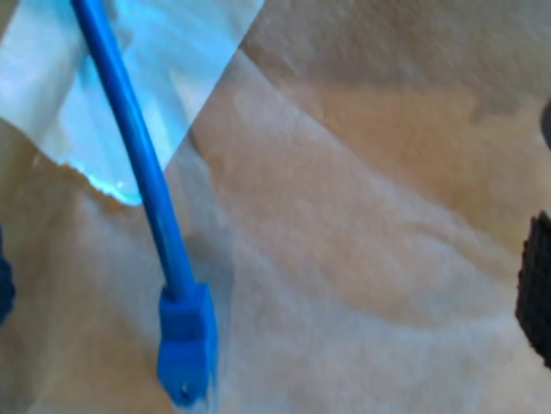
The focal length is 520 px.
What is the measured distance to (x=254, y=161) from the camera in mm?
135

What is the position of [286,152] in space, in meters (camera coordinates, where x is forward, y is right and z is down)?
(0.135, 0.001, -0.014)

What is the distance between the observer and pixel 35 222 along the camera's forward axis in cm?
13.3

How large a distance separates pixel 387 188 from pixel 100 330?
86 mm

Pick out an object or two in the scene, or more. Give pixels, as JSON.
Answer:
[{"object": "cable", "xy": [142, 165]}]

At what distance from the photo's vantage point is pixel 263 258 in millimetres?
144

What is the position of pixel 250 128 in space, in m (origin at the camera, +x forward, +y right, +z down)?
(0.133, -0.008, -0.019)

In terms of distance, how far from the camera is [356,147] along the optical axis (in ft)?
0.449

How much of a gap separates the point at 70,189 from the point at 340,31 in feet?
0.252

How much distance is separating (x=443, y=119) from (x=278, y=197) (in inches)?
1.85

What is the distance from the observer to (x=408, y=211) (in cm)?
14.2

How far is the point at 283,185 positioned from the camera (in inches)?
5.42

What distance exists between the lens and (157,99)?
0.124 meters

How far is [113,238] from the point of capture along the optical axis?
136mm

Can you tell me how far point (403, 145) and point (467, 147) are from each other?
1.7 centimetres
